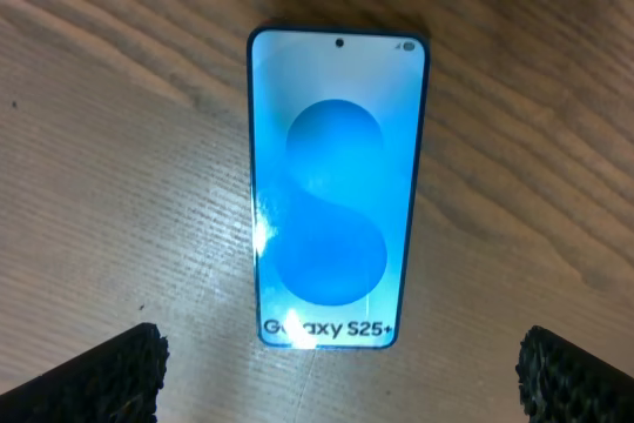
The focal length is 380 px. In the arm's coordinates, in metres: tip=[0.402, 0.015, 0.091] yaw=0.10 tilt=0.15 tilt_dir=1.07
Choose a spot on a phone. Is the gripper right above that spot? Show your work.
Phone: at (338, 80)
Where the gripper would land: (327, 220)
Error right in the picture ≈ 0.005 m
Error up in the picture ≈ 0.063 m
Picture right, in the arm's axes = (cos(yaw), sin(yaw)) = (cos(0.10), sin(0.10)) = (0.995, 0.100)
Picture up, in the arm's axes = (-sin(yaw), cos(yaw)) = (-0.100, 0.995)
Move = error right × picture right + error up × picture up = 0.005 × (0.995, 0.100) + 0.063 × (-0.100, 0.995) = (-0.001, 0.063) m
Target = tip + move = (0.402, 0.015) + (-0.001, 0.063) = (0.401, 0.078) m
Length of the move = √((-0.001)² + 0.063²) = 0.063 m
Lined up (within 0.02 m)? 0.063 ≥ 0.02, so no
